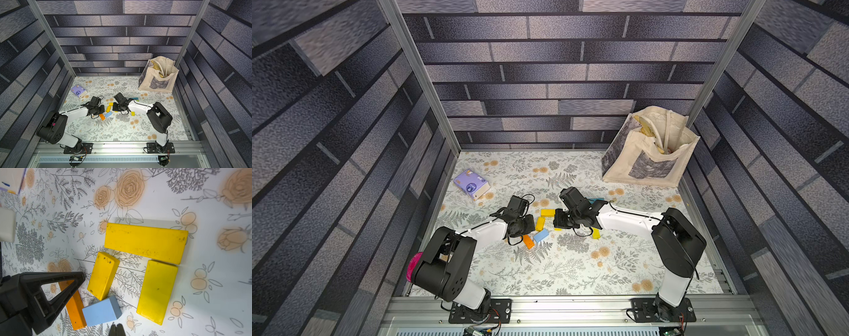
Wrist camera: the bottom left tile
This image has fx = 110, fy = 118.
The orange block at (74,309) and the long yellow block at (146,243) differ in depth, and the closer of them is the long yellow block.
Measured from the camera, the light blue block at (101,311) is 161 millimetres away.
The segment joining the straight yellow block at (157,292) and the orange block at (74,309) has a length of 142 millimetres.
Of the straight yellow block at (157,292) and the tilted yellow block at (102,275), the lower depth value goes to the straight yellow block.
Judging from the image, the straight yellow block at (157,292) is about 60 millimetres long.
